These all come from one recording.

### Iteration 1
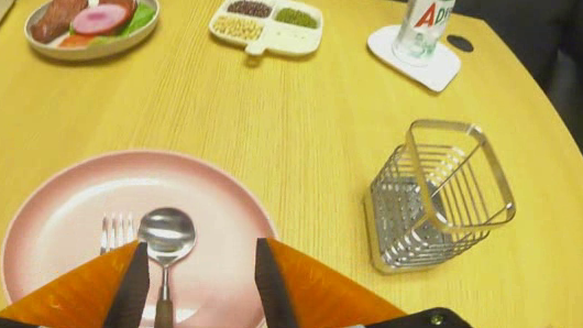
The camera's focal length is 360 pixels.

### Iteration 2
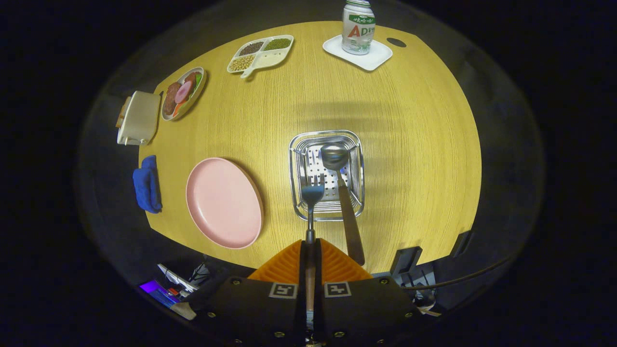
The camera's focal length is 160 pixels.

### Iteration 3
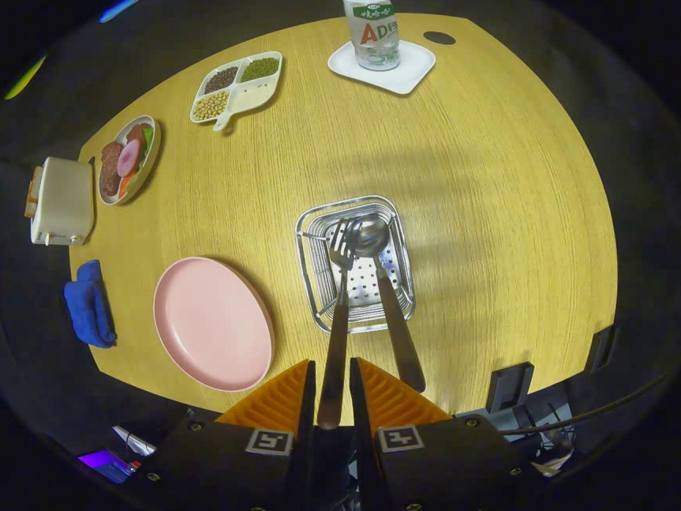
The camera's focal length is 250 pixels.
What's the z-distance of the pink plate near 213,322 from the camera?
0.301 m.

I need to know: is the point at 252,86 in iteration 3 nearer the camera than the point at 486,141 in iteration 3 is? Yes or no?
no

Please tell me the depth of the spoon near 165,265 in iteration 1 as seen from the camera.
Roughly 0.238 m from the viewpoint.

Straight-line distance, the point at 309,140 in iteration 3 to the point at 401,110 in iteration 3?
My estimate is 0.126 m.

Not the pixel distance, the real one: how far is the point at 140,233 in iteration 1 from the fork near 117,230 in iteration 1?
The distance is about 0.019 m.

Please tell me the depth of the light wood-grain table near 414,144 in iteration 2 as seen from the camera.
It's 0.229 m away.

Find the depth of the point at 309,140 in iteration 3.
About 0.287 m from the camera.

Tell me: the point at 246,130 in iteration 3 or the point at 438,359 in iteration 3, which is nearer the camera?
The point at 438,359 in iteration 3 is nearer.

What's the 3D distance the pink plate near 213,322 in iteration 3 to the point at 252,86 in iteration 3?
Estimated: 0.410 m.

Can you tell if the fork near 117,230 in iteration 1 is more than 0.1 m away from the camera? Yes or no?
yes

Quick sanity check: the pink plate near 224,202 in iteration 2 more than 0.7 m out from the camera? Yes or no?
no

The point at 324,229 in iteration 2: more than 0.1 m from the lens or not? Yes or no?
yes

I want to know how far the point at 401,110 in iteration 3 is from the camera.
The depth is 0.265 m.

